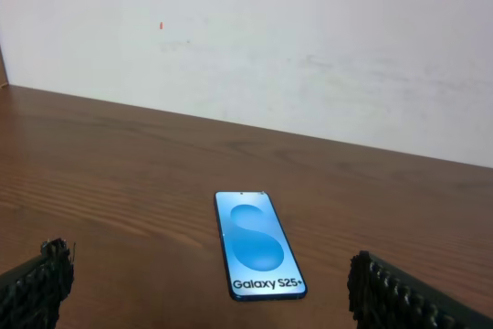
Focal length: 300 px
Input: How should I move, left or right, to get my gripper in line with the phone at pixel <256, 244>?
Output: Looks like right.
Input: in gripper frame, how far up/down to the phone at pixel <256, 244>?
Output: It's 14.7 cm down.
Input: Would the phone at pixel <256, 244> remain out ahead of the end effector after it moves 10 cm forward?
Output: yep
